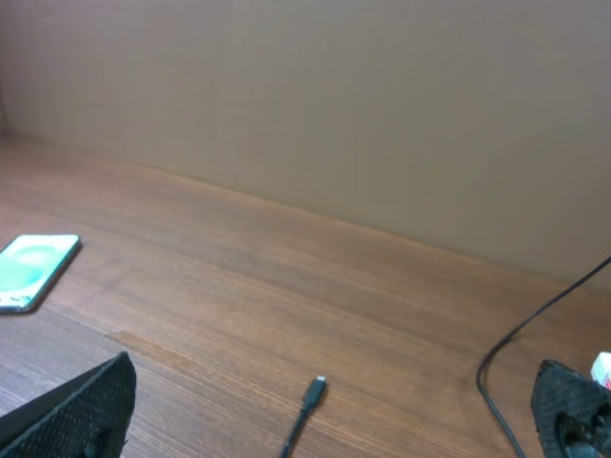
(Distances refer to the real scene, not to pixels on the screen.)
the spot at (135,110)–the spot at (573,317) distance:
77.4 cm
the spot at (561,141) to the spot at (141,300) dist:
53.0 cm
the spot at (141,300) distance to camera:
42.8 cm
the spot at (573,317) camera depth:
46.9 cm
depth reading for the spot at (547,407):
8.5 cm
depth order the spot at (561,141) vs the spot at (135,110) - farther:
the spot at (135,110)
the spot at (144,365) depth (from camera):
34.9 cm
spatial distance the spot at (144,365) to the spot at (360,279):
26.1 cm
